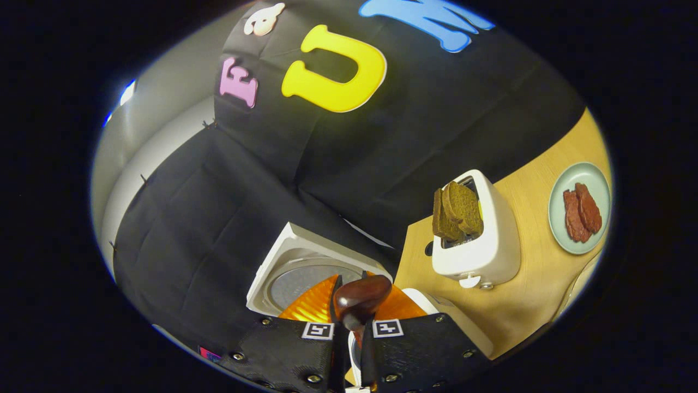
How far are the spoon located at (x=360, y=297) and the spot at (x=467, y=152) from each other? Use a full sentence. The Euclidean distance from the spoon located at (x=360, y=297) to the spot at (x=467, y=152) measures 19.3 in.
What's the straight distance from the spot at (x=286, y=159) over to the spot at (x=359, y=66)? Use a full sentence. The distance from the spot at (x=286, y=159) to the spot at (x=359, y=66) is 19.1 in.
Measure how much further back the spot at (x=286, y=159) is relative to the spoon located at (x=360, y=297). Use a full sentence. With the spoon located at (x=360, y=297) set to zero depth, the spot at (x=286, y=159) sits at 23.1 in.
